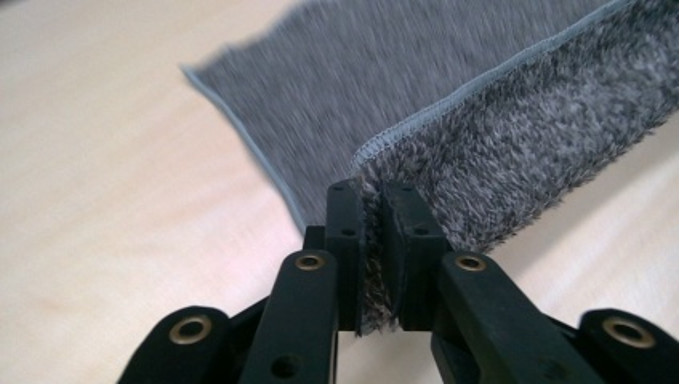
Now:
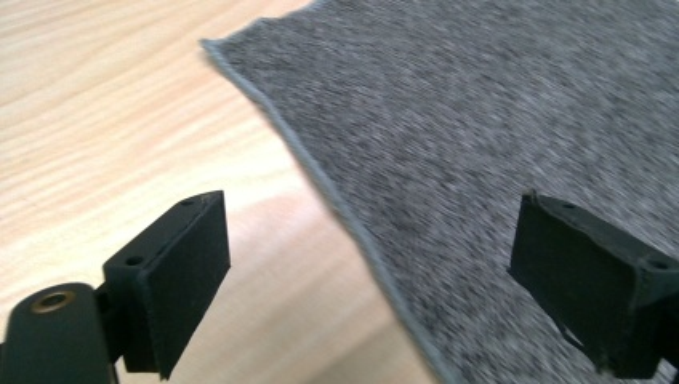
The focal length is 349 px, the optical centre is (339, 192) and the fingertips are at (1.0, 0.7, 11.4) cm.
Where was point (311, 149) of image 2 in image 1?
[255, 137]
